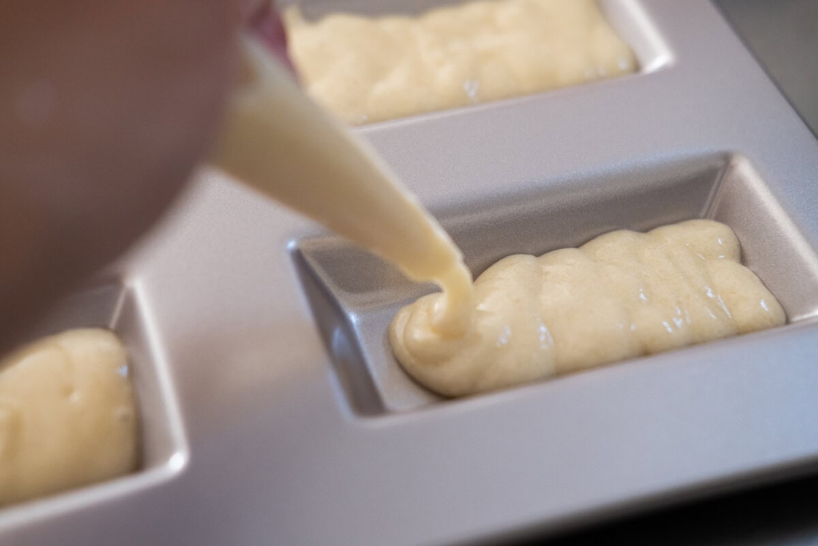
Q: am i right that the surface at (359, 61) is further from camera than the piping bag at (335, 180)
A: Yes
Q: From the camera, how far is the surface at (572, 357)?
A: 0.323 metres
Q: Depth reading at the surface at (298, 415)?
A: 0.301 metres
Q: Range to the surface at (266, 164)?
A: 0.260 metres
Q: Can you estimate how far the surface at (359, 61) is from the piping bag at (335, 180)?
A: 0.132 metres
